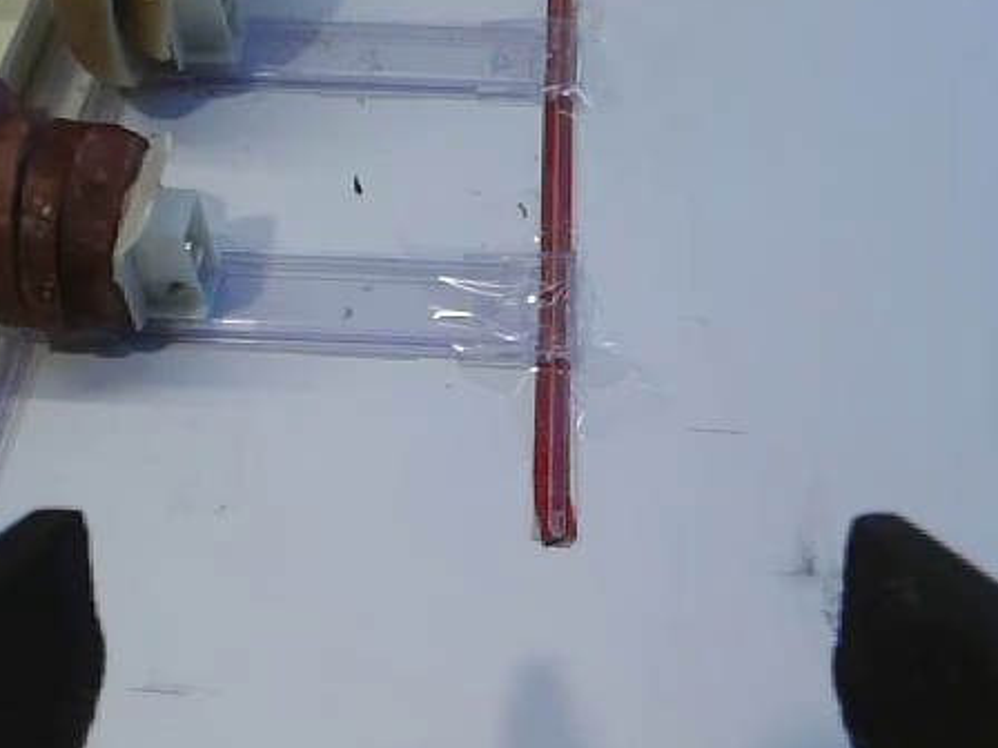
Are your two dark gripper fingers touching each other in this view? No, they are apart, at opposite sides of the view.
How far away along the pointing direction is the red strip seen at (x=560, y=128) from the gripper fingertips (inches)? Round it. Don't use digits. Eleven inches
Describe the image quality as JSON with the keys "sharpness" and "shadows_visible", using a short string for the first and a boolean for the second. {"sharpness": "slightly soft", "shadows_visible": true}
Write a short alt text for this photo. A robot gripper's view of a pale surface with a thin red strip, clear plastic pieces and brown round objects at the left.
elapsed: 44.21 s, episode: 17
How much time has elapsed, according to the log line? 44.21 s
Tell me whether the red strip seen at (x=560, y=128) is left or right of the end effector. Right
